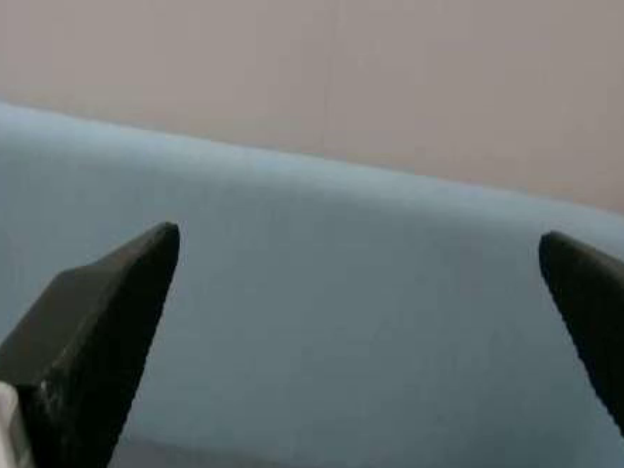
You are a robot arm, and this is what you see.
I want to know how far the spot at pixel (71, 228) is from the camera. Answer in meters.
0.400 meters.
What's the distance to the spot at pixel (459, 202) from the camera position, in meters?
0.407 meters.
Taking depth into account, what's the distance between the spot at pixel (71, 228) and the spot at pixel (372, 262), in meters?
0.263 meters.
